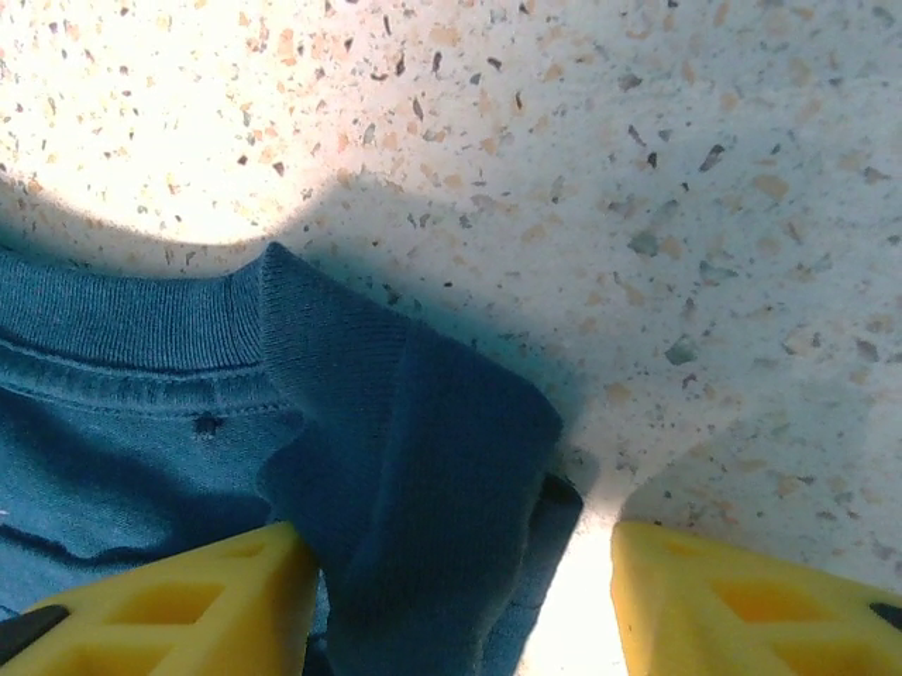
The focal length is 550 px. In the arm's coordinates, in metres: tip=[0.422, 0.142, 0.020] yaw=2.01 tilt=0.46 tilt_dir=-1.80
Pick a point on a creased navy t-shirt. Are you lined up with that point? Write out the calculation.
Creased navy t-shirt: pixel (183, 414)
Going straight down, the gripper lands at: (461, 548)
Gap right in the picture ≈ -0.051 m
Gap up in the picture ≈ 0.020 m
Picture right, in the arm's axes = (cos(yaw), sin(yaw)) = (cos(2.01), sin(2.01)) = (-0.425, 0.905)
Picture up, in the arm's axes = (-sin(yaw), cos(yaw)) = (-0.905, -0.425)
Move = gap right × picture right + gap up × picture up = -0.051 × (-0.425, 0.905) + 0.020 × (-0.905, -0.425) = (0.004, -0.055) m
New position = tip + move = (0.422, 0.142) + (0.004, -0.055) = (0.426, 0.087) m
Distance to move = √(0.004² + (-0.055)²) = 0.055 m
Lined up (within 0.02 m)? 0.055 ≥ 0.02, so no
